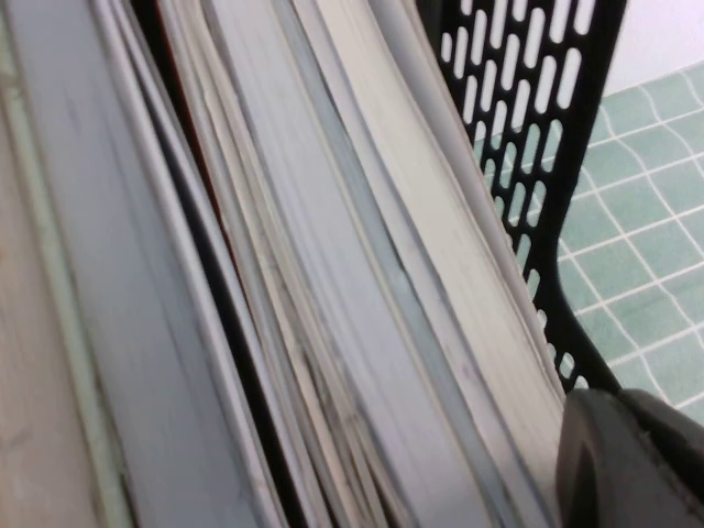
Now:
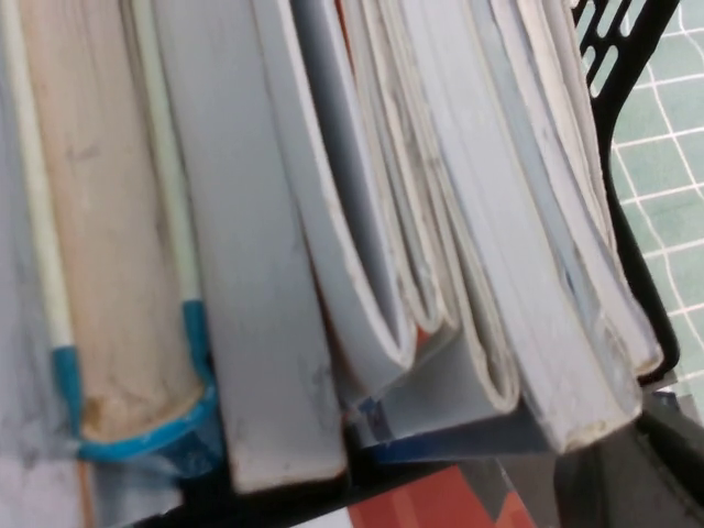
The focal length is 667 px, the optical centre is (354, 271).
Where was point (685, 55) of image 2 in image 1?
[620, 159]
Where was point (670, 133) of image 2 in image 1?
[622, 235]
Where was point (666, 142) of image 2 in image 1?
[619, 244]
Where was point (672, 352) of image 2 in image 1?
hidden
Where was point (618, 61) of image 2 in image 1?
[549, 195]
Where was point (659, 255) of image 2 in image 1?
[635, 357]
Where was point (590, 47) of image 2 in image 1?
[522, 183]
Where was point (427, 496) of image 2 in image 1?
out of view
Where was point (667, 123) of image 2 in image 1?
[617, 226]
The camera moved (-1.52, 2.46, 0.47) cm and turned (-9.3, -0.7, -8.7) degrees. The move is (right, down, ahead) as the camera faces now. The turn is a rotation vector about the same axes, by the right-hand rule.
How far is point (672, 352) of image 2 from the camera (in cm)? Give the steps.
Same point in image 1: hidden, so can't triangulate
Depth ≈ 32.5 cm
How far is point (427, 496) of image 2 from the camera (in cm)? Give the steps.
Same point in image 1: out of view, so can't triangulate
Depth ≈ 31.1 cm
